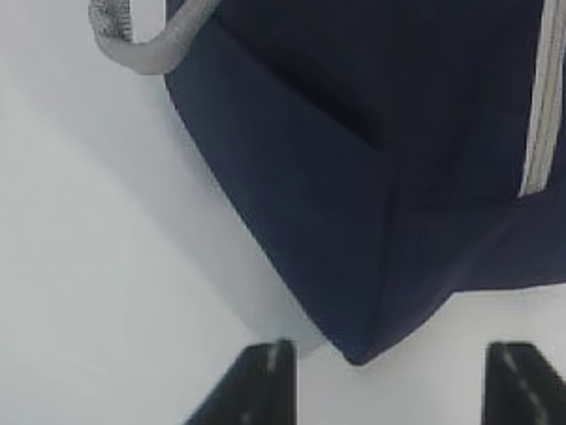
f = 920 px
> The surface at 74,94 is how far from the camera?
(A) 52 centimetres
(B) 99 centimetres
(A)
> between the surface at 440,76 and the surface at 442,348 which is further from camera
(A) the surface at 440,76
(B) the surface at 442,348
(B)
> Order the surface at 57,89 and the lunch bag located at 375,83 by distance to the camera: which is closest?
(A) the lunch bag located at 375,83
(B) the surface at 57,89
(A)
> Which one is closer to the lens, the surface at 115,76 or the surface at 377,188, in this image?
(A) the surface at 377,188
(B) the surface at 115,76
(A)
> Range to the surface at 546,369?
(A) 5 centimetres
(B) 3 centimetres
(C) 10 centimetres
(C)
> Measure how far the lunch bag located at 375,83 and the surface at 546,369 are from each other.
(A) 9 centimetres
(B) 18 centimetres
(B)
